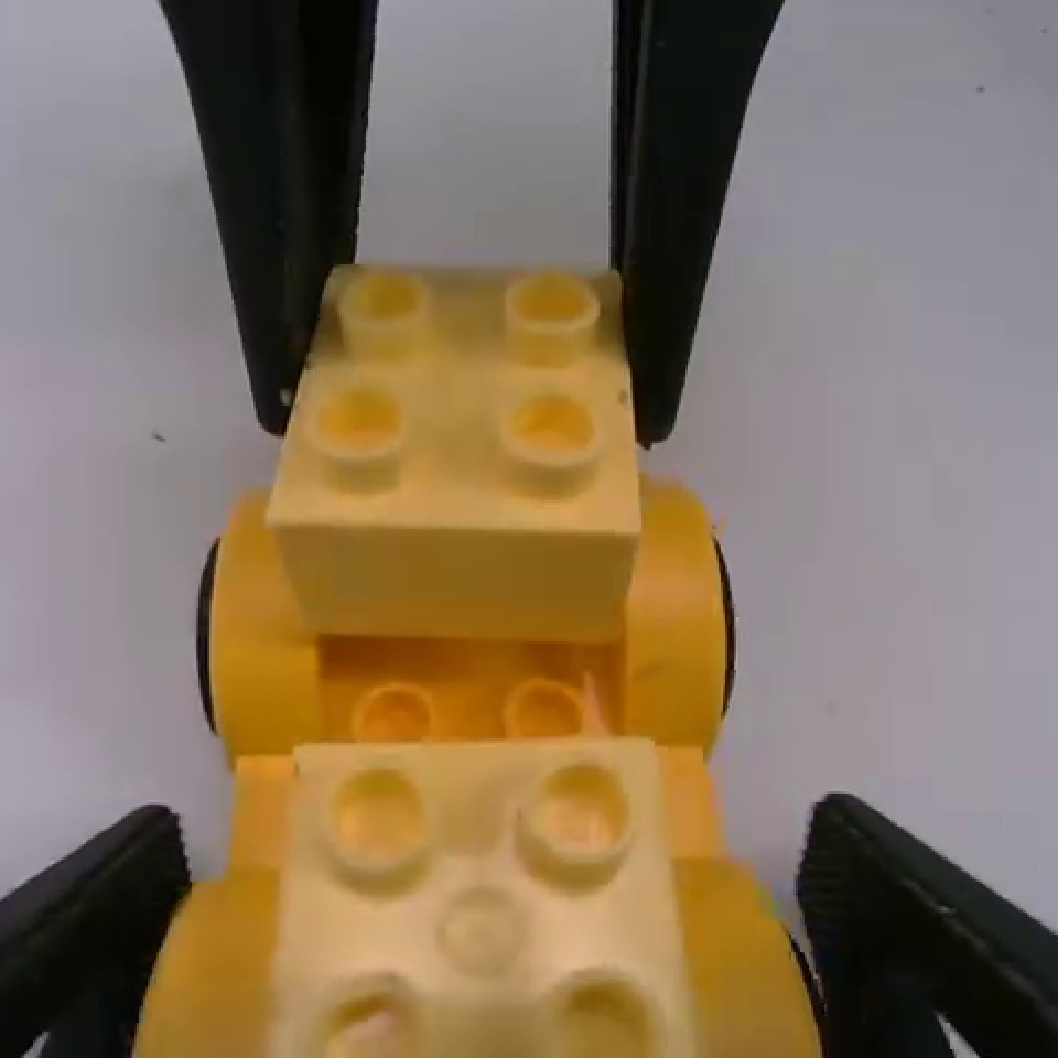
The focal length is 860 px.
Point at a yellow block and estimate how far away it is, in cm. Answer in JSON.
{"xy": [457, 490], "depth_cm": 7.5}
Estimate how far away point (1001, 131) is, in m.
0.209
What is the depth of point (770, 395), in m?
0.155
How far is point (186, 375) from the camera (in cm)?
15.3
